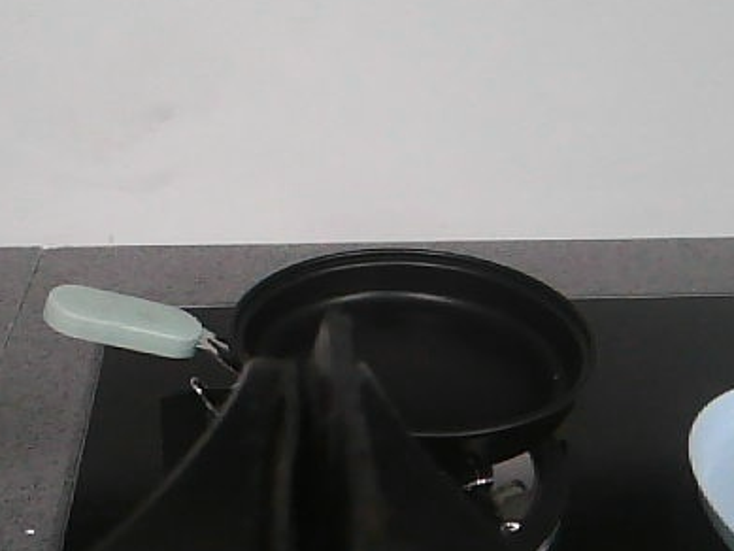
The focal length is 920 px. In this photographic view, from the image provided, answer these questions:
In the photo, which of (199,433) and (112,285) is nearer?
(199,433)

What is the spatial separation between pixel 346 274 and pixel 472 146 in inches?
9.35

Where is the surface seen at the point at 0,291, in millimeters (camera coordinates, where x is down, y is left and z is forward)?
(11, 249, 621)

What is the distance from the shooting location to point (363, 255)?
497 millimetres

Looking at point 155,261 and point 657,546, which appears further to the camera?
point 155,261

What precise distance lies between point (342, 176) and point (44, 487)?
326mm

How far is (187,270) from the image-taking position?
660 millimetres

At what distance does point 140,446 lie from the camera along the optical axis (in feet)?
1.584

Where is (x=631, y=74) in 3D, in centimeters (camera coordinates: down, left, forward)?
(-14.7, -19.2, 67.9)

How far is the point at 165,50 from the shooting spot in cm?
62.3

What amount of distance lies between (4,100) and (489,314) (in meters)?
0.373

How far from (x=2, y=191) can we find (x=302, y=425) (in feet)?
1.988

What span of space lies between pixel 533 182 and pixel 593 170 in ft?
0.153

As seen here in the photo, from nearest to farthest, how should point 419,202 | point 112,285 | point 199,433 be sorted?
1. point 199,433
2. point 112,285
3. point 419,202

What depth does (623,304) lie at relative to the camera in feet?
2.119

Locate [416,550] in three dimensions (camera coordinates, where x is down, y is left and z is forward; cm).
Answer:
(2.2, -0.4, 7.5)

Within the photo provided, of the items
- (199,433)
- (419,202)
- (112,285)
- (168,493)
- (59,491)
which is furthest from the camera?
(419,202)

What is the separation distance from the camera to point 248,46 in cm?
63.0

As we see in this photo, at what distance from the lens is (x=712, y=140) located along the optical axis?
71.6cm

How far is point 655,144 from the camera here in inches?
28.00

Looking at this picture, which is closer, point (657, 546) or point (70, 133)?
point (657, 546)

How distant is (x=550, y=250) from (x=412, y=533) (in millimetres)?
660

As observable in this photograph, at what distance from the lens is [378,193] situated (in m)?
0.701
